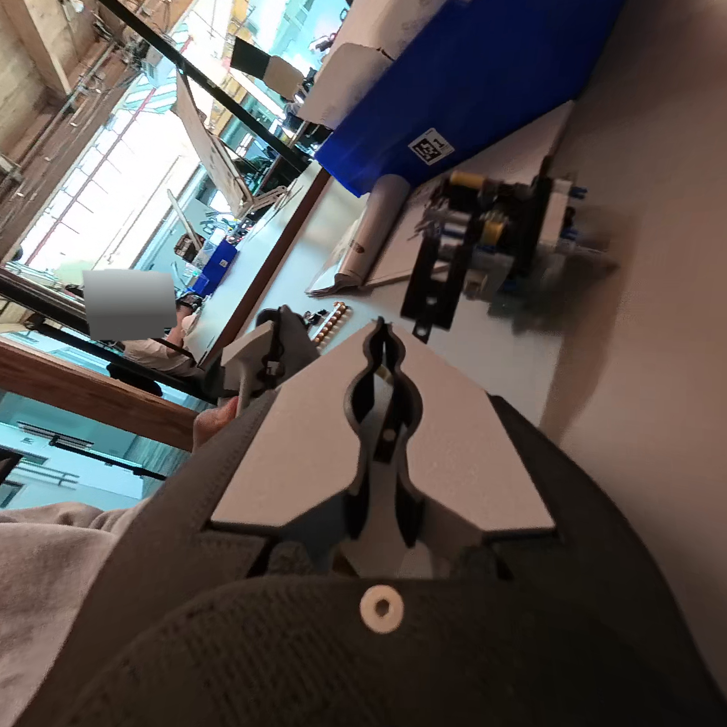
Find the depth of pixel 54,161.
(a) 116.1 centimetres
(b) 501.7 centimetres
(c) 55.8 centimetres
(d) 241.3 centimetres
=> (b)
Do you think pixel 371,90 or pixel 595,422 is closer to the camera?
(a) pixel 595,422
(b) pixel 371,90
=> (a)
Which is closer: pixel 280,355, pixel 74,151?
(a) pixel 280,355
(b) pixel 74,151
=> (a)
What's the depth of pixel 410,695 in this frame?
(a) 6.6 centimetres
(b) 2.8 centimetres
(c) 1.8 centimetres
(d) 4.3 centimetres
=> (d)
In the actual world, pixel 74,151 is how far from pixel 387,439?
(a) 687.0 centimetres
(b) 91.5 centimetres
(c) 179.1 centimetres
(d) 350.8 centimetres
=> (a)
